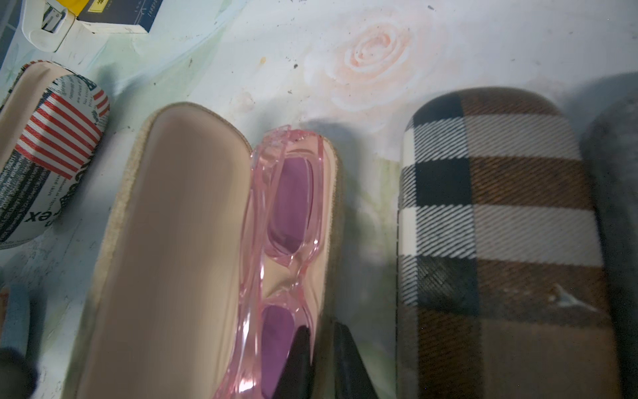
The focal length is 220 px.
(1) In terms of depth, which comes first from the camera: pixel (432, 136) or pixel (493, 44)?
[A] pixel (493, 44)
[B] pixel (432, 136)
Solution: [B] pixel (432, 136)
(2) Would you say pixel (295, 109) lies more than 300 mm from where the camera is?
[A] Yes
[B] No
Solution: [B] No
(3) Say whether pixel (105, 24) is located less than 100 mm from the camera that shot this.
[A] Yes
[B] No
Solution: [B] No
